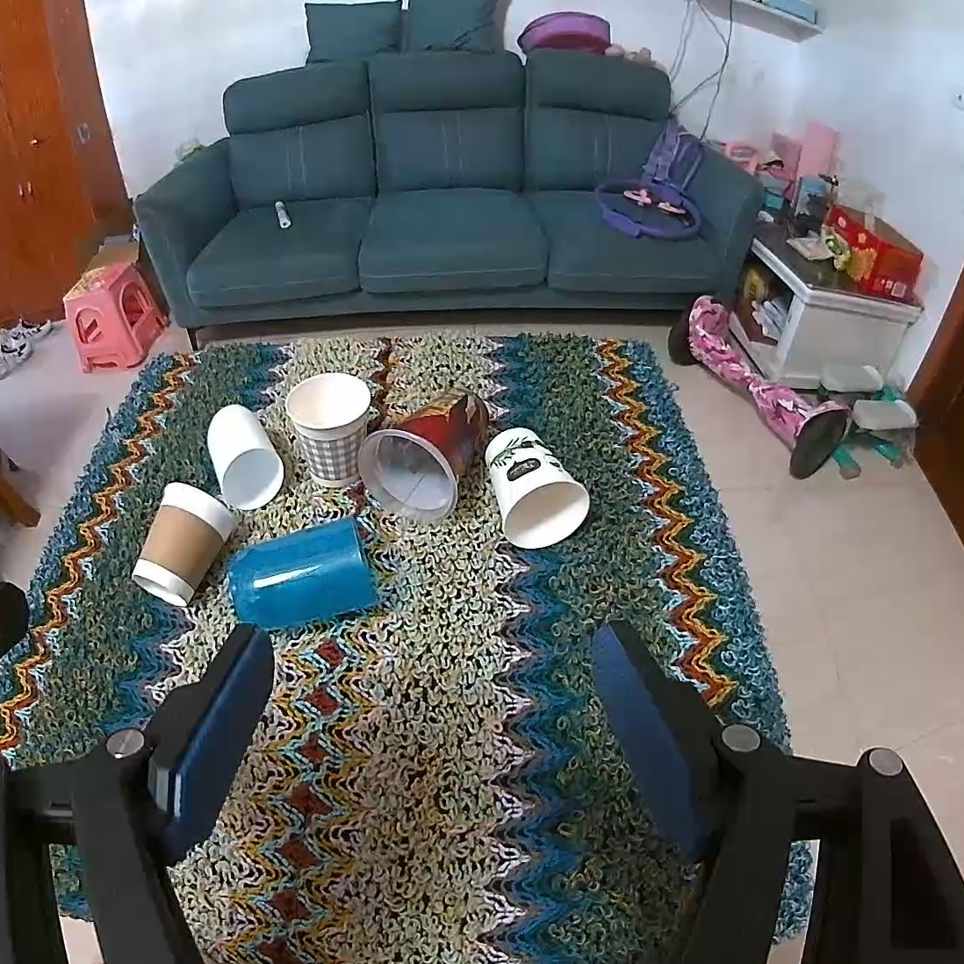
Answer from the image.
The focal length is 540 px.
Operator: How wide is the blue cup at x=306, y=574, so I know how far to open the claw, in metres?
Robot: About 0.063 metres across.
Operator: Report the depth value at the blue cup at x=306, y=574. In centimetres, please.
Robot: The camera is 36.4 centimetres from the blue cup at x=306, y=574.
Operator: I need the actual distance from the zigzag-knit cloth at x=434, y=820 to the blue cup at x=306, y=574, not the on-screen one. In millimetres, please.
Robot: About 186 millimetres apart.
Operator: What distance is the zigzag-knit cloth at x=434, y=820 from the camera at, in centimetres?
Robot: The zigzag-knit cloth at x=434, y=820 sits about 29.6 centimetres away.
